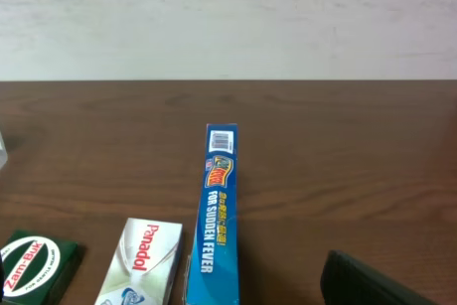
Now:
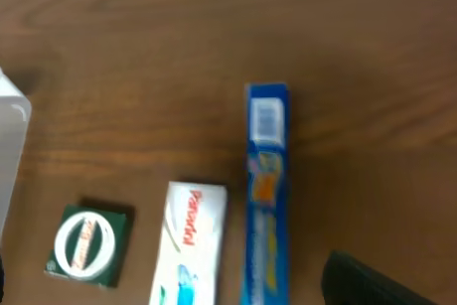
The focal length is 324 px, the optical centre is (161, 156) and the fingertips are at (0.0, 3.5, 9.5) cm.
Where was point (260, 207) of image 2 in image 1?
[213, 188]
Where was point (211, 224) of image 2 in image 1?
[165, 251]
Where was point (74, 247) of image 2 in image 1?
[12, 267]
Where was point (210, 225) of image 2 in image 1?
[164, 252]
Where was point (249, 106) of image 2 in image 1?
[207, 134]
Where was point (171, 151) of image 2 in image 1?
[133, 205]
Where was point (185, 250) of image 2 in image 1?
[135, 275]
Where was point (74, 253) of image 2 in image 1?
[10, 272]
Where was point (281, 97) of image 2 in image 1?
[233, 131]
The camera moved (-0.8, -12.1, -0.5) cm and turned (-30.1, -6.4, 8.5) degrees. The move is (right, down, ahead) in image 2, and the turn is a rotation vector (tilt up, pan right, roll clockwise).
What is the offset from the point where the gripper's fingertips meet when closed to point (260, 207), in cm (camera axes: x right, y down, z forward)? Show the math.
Same point in image 1: (213, 188)
Lens distortion: small
Corrected for the turn = (213, 188) rotated by (30.1, 6.4, -8.5) degrees = (250, -5)
Shift in y = -5 − 207 = -212 px
Pixels from centre = -5 − 156 = -161 px
Depth = (focal length × move down − pixels from centre × move ahead) / shift = (324 × (-12.1) − (-161) × (-0.5)) / (-212) = (-3920.4 − 80.5) / (-212) = -4000.9 / (-212) = 18.9 cm
Right of the camera = (x − centre x) × depth / focal length = (260 − 161) × 18.9 / 324 = 5.8 cm
Down from the camera = (y − centre y) × depth / focal length = (207 − 156) × 18.9 / 324 = 3.0 cm
From the fingertips = (right, down, depth) − fingertips = (5.8, 3.0, 18.9) − (0.0, 3.5, 9.5) = (5.8, -0.5, 9.4) cm
If I closed now, would that point be between the fingertips? no
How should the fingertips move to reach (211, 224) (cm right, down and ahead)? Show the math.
Same point in image 1: (165, 251)
Lens distortion: small
Corrected for the turn = (165, 251) rotated by (30.1, 6.4, -8.5) degrees = (203, 73)
Shift in y = 73 − 224 = -151 px
Pixels from centre = 73 − 156 = -83 px
Depth = (focal length × move down − pixels from centre × move ahead) / shift = (324 × (-12.1) − (-83) × (-0.5)) / (-151) = (-3920.4 − 41.5) / (-151) = -3961.9 / (-151) = 26.2 cm
Right of the camera = (x − centre x) × depth / focal length = (211 − 161) × 26.2 / 324 = 4.0 cm
Down from the camera = (y − centre y) × depth / focal length = (224 − 156) × 26.2 / 324 = 5.5 cm
From the fingertips = (right, down, depth) − fingertips = (4.0, 5.5, 26.2) − (0.0, 3.5, 9.5) = (4.0, 2.0, 16.7) cm
If I closed now, would that point be between the fingertips? no
